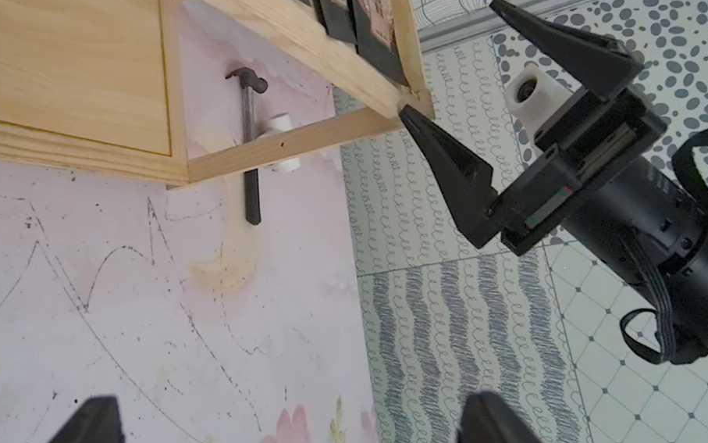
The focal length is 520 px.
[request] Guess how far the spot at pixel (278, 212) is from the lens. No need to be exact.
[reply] The spot at pixel (278, 212) sits about 61 centimeters away.
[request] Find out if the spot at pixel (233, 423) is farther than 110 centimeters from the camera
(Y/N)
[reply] N.
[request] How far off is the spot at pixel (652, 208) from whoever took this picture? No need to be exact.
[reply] Maybe 30 centimeters.
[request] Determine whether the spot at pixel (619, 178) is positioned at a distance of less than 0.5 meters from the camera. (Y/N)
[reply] Y.
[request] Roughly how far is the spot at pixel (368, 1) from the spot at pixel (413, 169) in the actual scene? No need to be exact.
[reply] They're about 57 centimeters apart.
